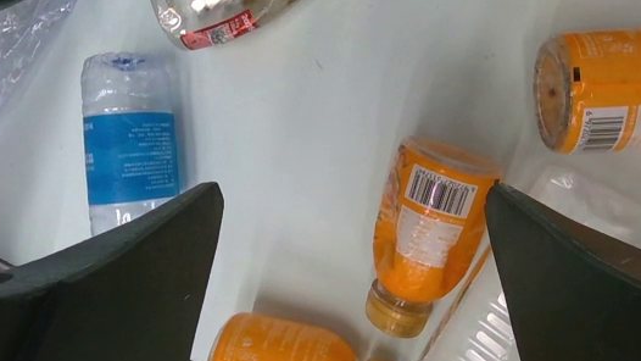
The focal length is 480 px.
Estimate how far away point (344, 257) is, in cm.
33.8
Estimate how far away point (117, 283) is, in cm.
8.6
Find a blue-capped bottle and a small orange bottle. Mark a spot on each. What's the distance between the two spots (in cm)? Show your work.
Blue-capped bottle: pixel (129, 135), depth: about 33.6 cm
Small orange bottle: pixel (620, 89), depth: about 21.6 cm
Difference across the image: about 28.2 cm
Depth difference = 33.6 - 21.6 = 12.0 cm
Total distance = sqrt(difference across the image^2 + depth difference^2) = sqrt(28.2^2 + 12.0^2) = 30.6 cm
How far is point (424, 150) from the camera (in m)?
0.267
